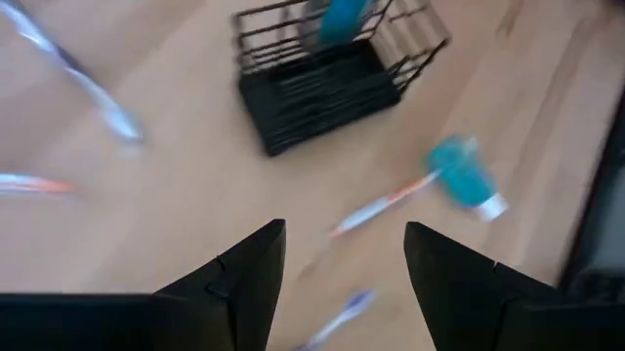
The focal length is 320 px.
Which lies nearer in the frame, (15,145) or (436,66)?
(15,145)

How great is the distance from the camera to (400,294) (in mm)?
298

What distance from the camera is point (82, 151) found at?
271 mm

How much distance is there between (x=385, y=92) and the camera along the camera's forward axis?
0.327 metres

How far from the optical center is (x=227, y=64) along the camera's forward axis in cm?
31.8

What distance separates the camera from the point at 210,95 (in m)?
0.307

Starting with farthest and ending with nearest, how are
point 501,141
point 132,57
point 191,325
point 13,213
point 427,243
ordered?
1. point 501,141
2. point 132,57
3. point 13,213
4. point 427,243
5. point 191,325

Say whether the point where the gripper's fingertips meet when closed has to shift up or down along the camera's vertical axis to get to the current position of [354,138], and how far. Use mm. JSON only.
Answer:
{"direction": "up", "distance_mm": 60}

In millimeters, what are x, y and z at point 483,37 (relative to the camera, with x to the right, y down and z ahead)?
(215, -180, 400)

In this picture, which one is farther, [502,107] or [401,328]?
[502,107]

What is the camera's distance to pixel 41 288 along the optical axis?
24.1 centimetres

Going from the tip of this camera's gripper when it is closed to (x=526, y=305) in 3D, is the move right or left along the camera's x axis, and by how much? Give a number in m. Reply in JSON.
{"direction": "right", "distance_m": 0.027}

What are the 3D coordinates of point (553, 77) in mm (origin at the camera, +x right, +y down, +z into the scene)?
(310, -132, 408)

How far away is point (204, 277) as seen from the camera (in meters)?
0.065

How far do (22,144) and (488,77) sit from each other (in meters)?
0.484

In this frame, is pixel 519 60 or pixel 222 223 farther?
pixel 519 60

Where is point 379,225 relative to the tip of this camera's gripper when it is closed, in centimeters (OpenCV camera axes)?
(5.2, 2.7, 20.1)

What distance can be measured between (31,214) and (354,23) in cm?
29.9

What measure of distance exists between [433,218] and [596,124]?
27.8cm

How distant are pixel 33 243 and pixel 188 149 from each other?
0.139 meters

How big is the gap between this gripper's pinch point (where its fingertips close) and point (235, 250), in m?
0.043

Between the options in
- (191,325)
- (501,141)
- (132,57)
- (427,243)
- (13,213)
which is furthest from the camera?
(501,141)

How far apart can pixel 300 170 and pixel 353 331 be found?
0.156 metres

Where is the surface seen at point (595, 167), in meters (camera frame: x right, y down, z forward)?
(0.345, -0.014, 0.386)

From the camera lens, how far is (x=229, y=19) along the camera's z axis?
331mm

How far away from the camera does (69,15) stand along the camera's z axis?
29.7 centimetres

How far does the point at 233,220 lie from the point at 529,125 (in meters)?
0.362
